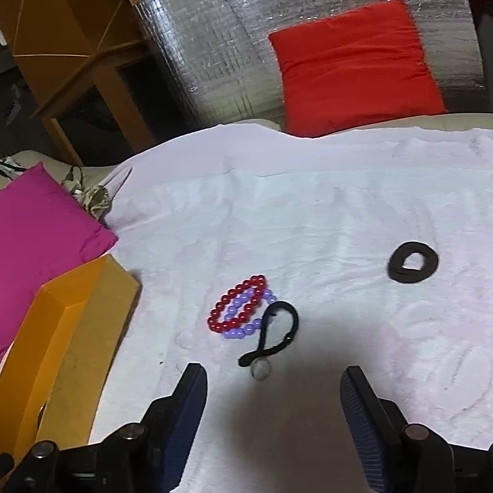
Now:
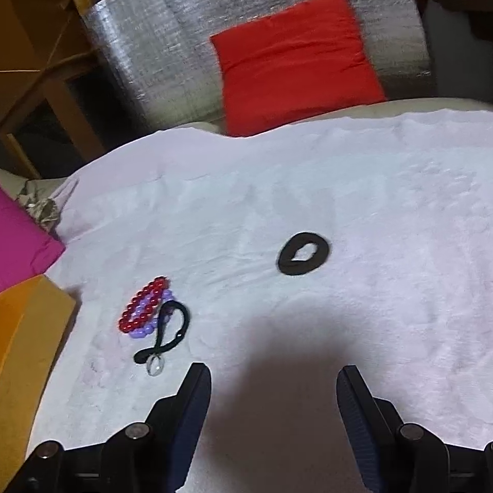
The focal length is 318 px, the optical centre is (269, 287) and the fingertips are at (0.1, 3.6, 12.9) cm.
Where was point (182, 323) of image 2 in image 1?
[291, 326]
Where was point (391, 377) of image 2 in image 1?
out of view
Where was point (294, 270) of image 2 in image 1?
[405, 278]
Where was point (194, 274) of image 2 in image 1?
[296, 274]
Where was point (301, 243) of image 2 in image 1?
[408, 252]
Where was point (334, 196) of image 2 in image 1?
[430, 207]
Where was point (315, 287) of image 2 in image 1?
[430, 297]
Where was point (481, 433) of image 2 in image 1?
out of view
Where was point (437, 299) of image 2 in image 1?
out of view
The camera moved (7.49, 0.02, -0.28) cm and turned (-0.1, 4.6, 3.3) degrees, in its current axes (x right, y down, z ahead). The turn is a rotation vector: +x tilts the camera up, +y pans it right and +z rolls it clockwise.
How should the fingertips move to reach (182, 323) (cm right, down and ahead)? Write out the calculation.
In image 1: (291, 326)
Lens distortion: small
Without the rotation = (291, 326) rotated by (0.1, -4.6, -3.3) degrees = (268, 325)
Shift in x = 268 - 182 = 86 px
Pixels from centre = 268 - 269 = -1 px
Depth = (focal length * move right - pixels from centre * move ahead) / shift = (318 * 7.49 - (-1) * (-0.28)) / 86 = (2381.82 - 0.28) / 86 = 2381.54 / 86 = 27.7 cm
Right of the camera ~ -7.9 cm
Down from the camera ~ 3.2 cm
From the fingertips = (right, down, depth) - fingertips = (-7.9, 3.2, 27.7) - (0.1, 3.6, 12.9) = (-8.0, -0.4, 14.8) cm
Would closing now pinch that exact spot? no
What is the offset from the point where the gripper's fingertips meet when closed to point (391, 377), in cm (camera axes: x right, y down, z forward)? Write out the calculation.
In image 1: out of view, so can't triangulate
Estimated depth ~ 18.1 cm
Right of the camera ~ 7.5 cm
Down from the camera ~ 5.6 cm
From the fingertips = (right, down, depth) - fingertips = (7.5, 5.6, 18.1) - (0.1, 3.6, 12.9) = (7.4, 2.0, 5.2) cm
Would closing now pinch that exact spot? no
